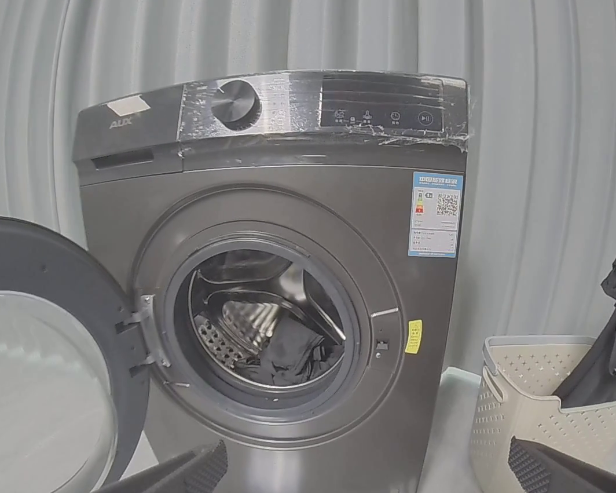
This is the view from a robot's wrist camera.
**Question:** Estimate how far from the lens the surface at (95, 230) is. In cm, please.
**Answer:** 46.4 cm

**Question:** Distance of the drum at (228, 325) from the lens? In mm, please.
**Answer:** 759 mm

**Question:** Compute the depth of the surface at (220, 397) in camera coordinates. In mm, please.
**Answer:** 496 mm

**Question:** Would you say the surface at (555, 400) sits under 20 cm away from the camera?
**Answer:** Nope

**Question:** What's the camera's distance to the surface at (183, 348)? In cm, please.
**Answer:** 49.4 cm

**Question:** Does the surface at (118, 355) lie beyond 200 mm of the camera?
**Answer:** Yep

